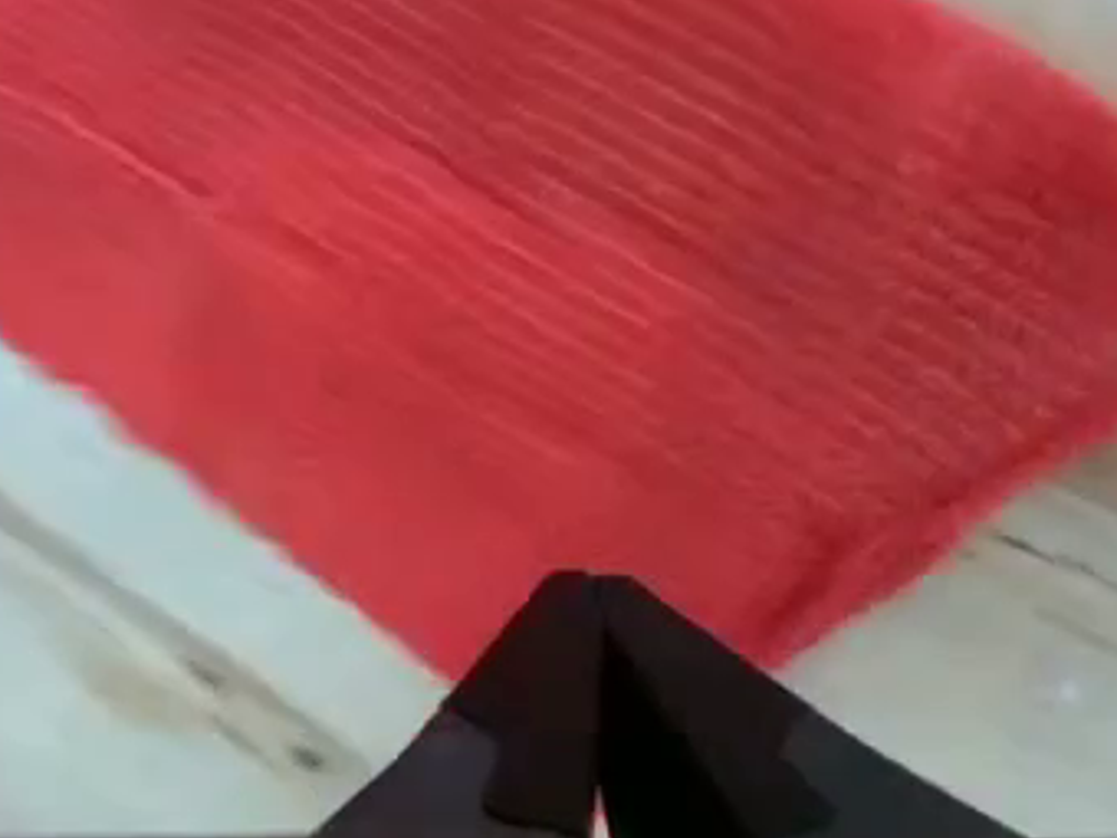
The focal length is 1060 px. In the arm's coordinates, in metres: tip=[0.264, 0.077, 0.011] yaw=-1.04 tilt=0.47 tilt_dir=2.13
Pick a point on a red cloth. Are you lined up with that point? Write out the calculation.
Red cloth: pixel (566, 238)
Going straight down, the gripper lands at: (663, 538)
Error right in the picture: about -0.006 m
Error up in the picture: about 0.038 m
Picture right, in the arm's axes = (cos(yaw), sin(yaw)) = (cos(-1.04), sin(-1.04)) = (0.506, -0.862)
Picture up, in the arm's axes = (-sin(yaw), cos(yaw)) = (0.862, 0.506)
Move = error right * picture right + error up * picture up = -0.006 * (0.506, -0.862) + 0.038 * (0.862, 0.506) = (0.030, 0.024) m
Goal = tip + move = (0.264, 0.077) + (0.030, 0.024) = (0.294, 0.101) m
Length of the move = sqrt(0.030^2 + 0.024^2) = 0.038 m
Lined up (within 0.02 m)? 0.038 >= 0.02, so no
